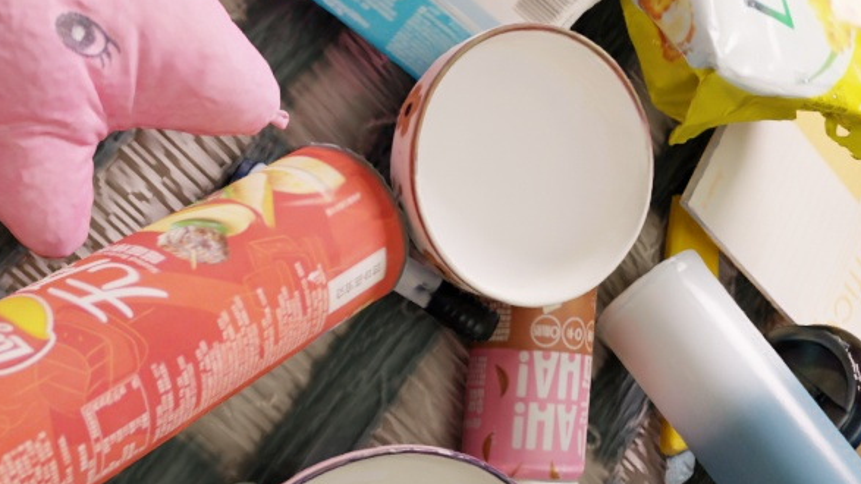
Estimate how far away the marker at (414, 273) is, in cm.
58.0
